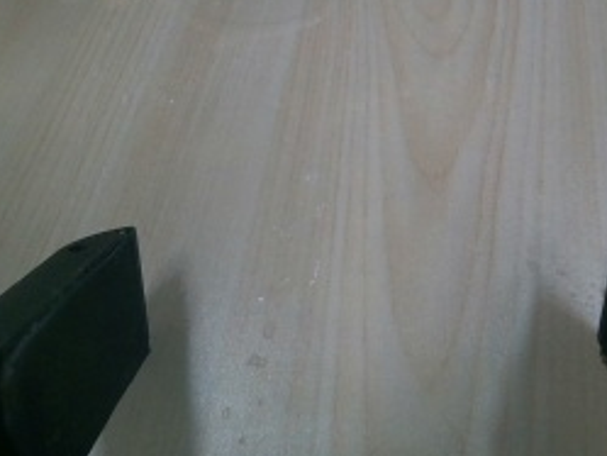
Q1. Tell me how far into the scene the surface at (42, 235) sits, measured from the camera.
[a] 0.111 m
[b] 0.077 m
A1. a

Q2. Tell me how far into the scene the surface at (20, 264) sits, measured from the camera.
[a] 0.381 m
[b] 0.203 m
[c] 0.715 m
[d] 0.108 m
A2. d

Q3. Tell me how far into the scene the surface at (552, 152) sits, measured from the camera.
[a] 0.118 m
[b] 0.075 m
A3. a

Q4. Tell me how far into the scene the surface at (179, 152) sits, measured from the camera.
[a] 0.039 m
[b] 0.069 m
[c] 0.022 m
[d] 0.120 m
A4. d

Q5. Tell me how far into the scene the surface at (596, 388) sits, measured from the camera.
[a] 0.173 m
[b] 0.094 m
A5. b

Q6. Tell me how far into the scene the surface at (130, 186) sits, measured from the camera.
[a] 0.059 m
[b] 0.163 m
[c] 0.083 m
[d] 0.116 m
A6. d

